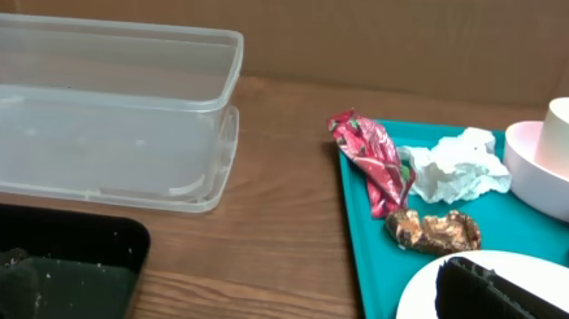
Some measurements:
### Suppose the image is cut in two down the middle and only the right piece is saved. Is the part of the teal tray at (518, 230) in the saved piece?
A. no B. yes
B

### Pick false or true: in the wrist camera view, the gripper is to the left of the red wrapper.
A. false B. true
B

